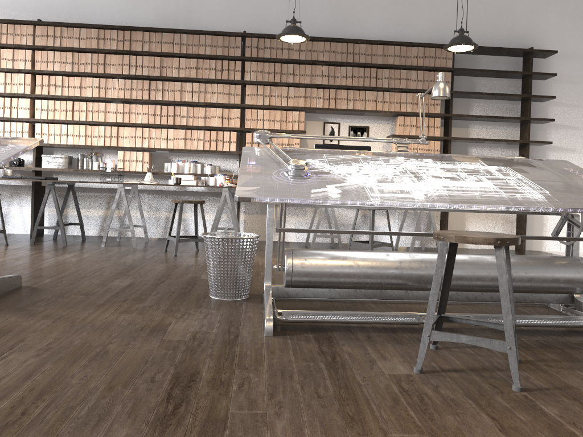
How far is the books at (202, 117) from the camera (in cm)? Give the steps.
Endpoints: (202, 107), (201, 126)
Actual size ≈ 22.2 cm
Apparent size = √((202 − 201)² + (126 − 107)²) = 19 px
Focal length ≈ 500 px
Depth = focal length × actual size / apparent size = 500 × 22.2 / 19 = 584.2 cm
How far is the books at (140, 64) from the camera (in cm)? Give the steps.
Endpoints: (139, 55), (139, 75)
Actual size ≈ 22.3 cm
Apparent size = 75 − 55 = 20 px
Depth = focal length × actual size / apparent size = 500 × 22.3 / 20 = 557.5 cm
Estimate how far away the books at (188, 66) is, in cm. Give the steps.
Endpoints: (188, 58), (187, 77)
Actual size ≈ 22.0 cm
Apparent size = √((188 − 187)² + (77 − 58)²) = 19 px
Depth = focal length × actual size / apparent size = 500 × 22.0 / 19 = 578.9 cm
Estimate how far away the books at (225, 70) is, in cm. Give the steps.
Endpoints: (225, 60), (225, 79)
Actual size ≈ 22.3 cm
Apparent size = 79 − 60 = 19 px
Depth = focal length × actual size / apparent size = 500 × 22.3 / 19 = 586.8 cm
